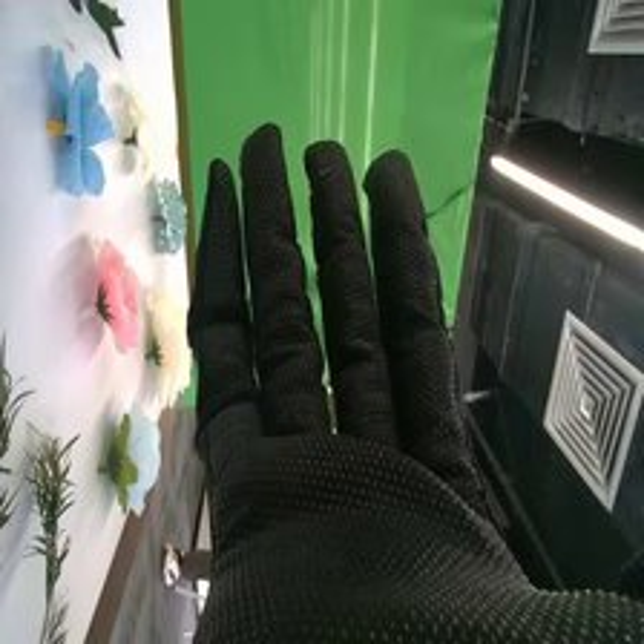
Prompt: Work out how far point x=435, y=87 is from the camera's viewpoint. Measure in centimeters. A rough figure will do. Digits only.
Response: 67

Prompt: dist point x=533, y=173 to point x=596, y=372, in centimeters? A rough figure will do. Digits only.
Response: 33

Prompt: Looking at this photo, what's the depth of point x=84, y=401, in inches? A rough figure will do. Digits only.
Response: 9

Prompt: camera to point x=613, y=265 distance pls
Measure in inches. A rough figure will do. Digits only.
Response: 29

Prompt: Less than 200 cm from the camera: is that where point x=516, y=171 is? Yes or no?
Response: yes

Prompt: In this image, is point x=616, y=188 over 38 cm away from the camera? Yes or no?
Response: yes

